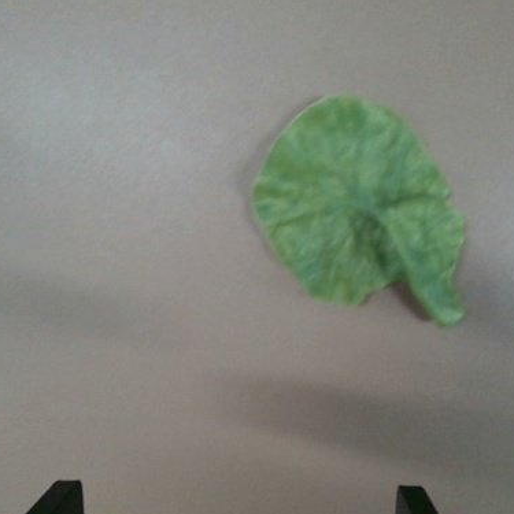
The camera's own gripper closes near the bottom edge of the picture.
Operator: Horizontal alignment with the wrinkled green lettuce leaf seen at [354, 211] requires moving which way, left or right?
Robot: Right
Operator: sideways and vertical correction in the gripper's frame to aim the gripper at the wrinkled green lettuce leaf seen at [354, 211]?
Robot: 2.2in right; 4.2in up
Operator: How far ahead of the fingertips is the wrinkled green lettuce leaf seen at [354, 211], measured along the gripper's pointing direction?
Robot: 6.0in
